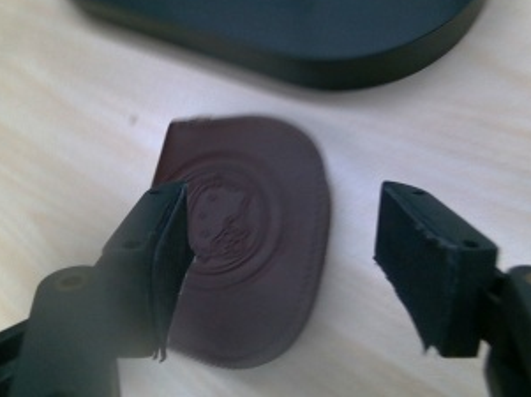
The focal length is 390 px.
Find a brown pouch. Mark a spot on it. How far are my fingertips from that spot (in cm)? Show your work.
Where the fingertips would meet: at (280, 207), depth ~ 11.2 cm
Brown pouch: at (246, 163), depth ~ 17.1 cm
Ahead = object depth - fingertip depth = 17.1 - 11.2 = 5.9 cm
Right of the fingertips ~ -1.1 cm
Down from the fingertips ~ -1.6 cm
Distance = sqrt(ahead**2 + right**2 + down**2) = sqrt(5.9**2 + (-1.1)**2 + (-1.6)**2) = 6.2 cm
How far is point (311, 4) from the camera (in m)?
0.215
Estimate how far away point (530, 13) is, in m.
0.182
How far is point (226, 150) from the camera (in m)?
0.176
